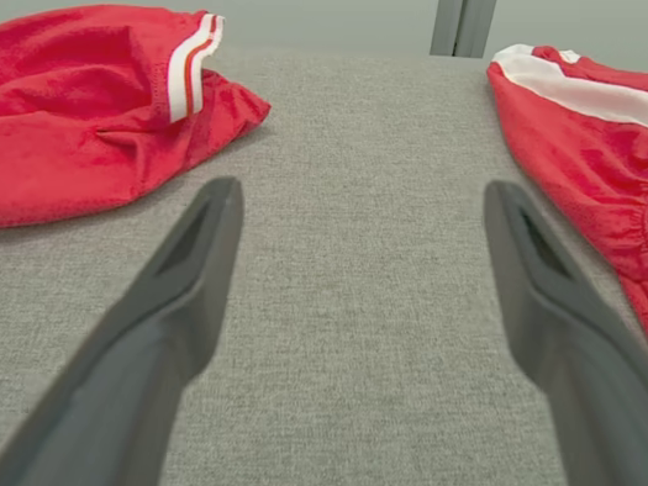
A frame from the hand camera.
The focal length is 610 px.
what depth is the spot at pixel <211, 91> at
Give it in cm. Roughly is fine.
33 cm
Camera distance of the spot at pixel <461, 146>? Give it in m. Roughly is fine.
0.35 m
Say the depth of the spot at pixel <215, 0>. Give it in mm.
722 mm
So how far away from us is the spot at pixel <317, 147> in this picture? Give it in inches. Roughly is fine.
13 in
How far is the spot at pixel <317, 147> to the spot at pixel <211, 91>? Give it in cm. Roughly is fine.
7 cm
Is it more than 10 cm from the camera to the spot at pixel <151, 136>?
Yes
